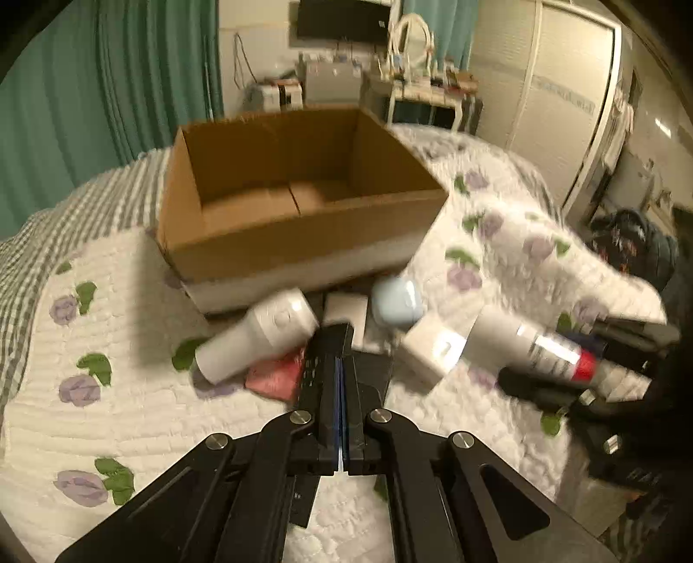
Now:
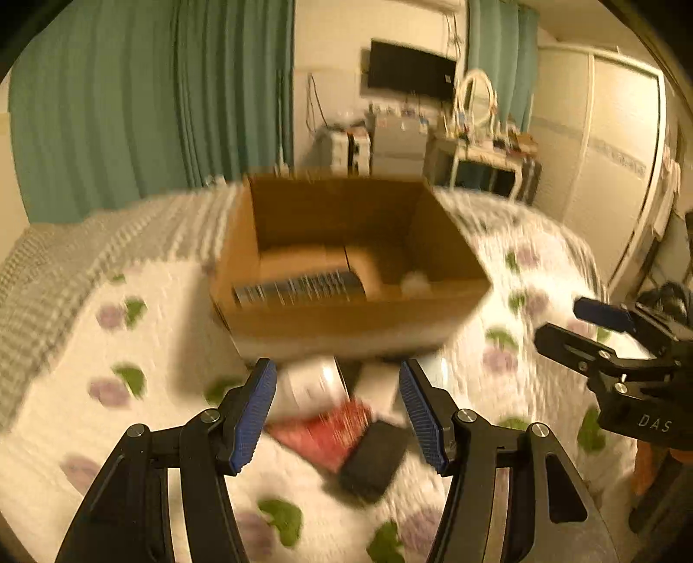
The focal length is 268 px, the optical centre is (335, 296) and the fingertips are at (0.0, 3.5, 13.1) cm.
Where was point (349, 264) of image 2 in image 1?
[296, 202]
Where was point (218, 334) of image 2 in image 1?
[173, 295]
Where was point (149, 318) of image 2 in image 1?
[101, 297]
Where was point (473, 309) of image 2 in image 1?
[431, 226]
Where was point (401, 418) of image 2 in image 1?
[375, 346]
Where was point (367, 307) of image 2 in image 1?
[323, 222]
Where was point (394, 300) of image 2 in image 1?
[350, 209]
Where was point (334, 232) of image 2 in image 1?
[276, 175]
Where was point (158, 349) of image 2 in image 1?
[116, 328]
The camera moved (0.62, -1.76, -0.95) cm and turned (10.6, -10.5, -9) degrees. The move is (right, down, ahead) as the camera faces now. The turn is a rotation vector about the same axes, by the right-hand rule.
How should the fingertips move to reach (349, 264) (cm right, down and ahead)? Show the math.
Match in image 1: (296, 202)
Lens distortion: too large to triangulate
Estimated depth ≈ 34.0 cm
Right of the camera = (x − centre x) × depth ÷ focal length = (349 − 335) × 34.0 ÷ 268 = 1.8 cm
Down from the camera = (y − centre y) × depth ÷ focal length = (264 − 296) × 34.0 ÷ 268 = -4.1 cm
From the fingertips = (right, down, depth) − fingertips = (1.8, -4.1, 34.0) − (0.0, 3.5, 13.1) = (1.8, -7.6, 20.9) cm
Between the fingers? no
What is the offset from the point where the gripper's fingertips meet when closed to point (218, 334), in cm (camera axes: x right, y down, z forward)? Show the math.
Match in image 1: (173, 295)
Lens distortion: too large to triangulate
Estimated depth ≈ 25.9 cm
Right of the camera ≈ -12.3 cm
Down from the camera ≈ 4.0 cm
From the fingertips = (right, down, depth) − fingertips = (-12.3, 4.0, 25.9) − (0.0, 3.5, 13.1) = (-12.3, 0.5, 12.8) cm
Between the fingers? no
